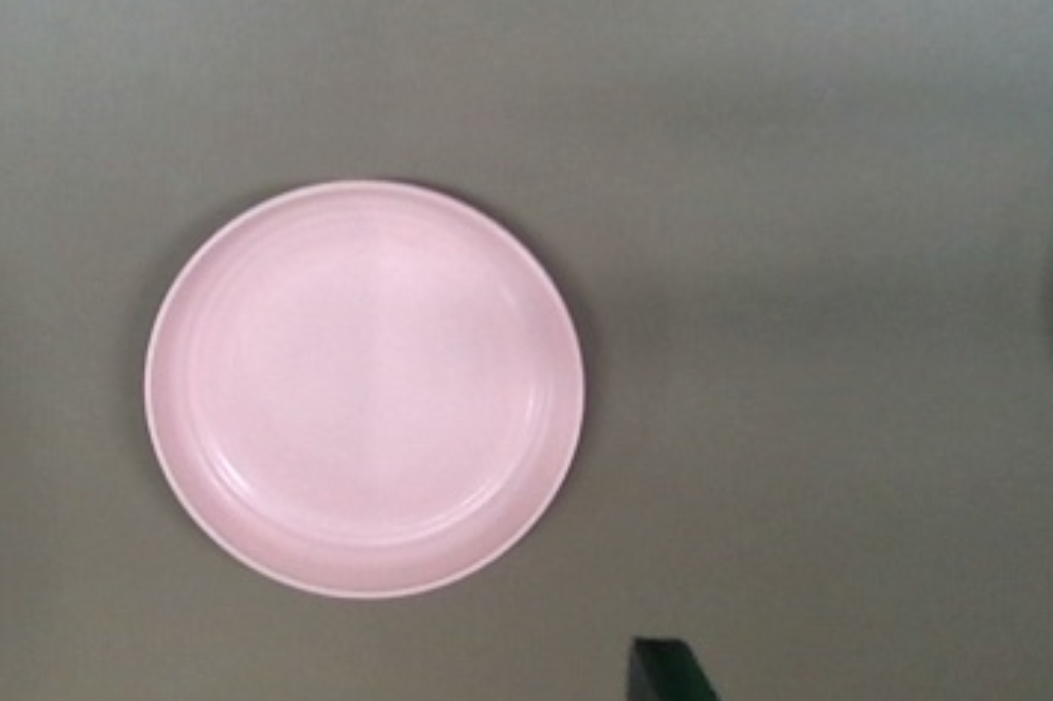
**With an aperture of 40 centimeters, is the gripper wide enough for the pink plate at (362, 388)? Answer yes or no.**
Yes

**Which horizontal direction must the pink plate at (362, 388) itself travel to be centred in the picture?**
Right

